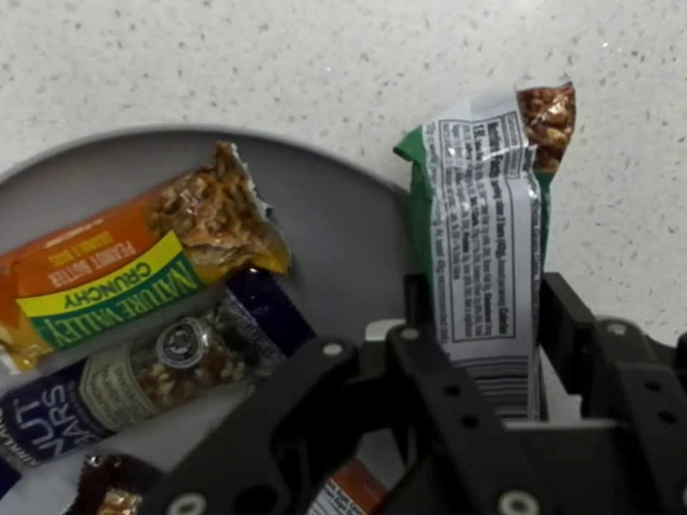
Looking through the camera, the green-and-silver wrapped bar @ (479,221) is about 0.142 m away.
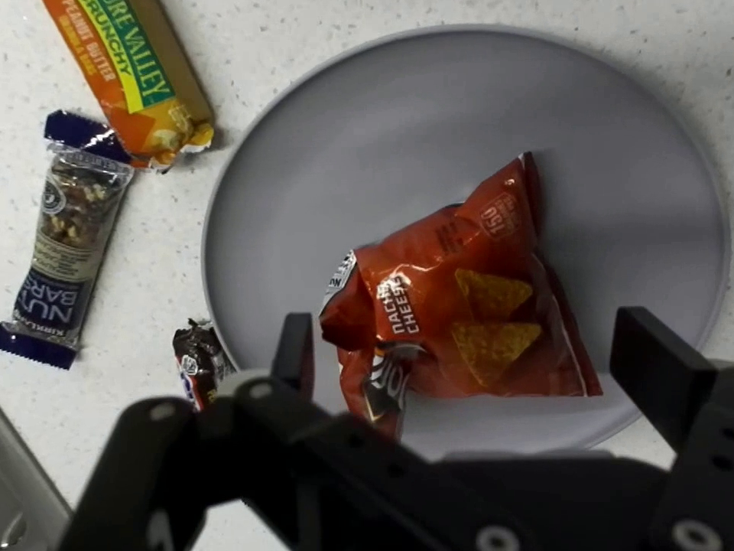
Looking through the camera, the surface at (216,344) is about 0.319 m away.
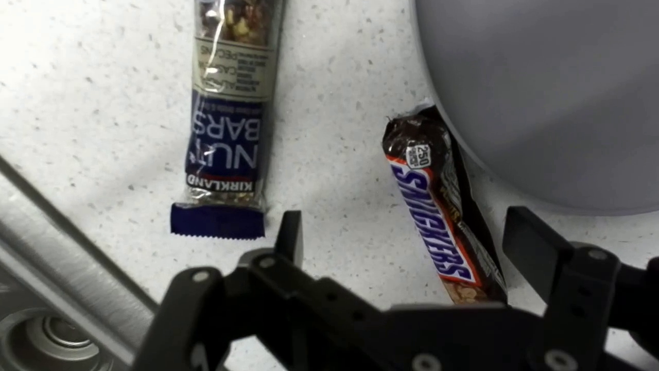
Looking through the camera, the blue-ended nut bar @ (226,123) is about 0.165 m away.
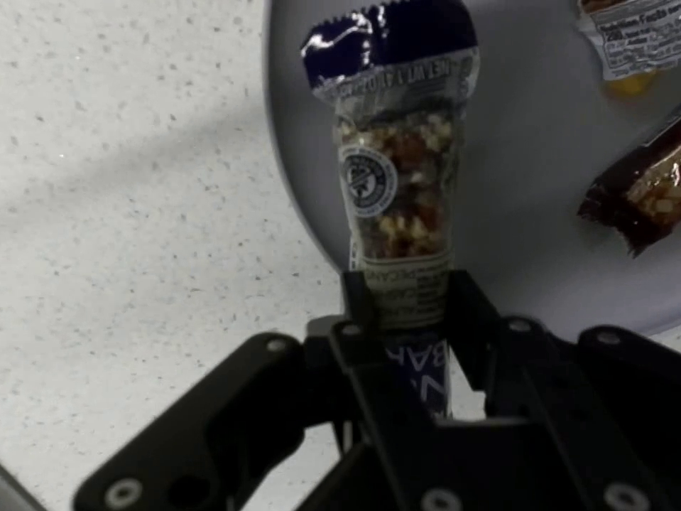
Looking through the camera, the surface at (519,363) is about 0.109 m away.
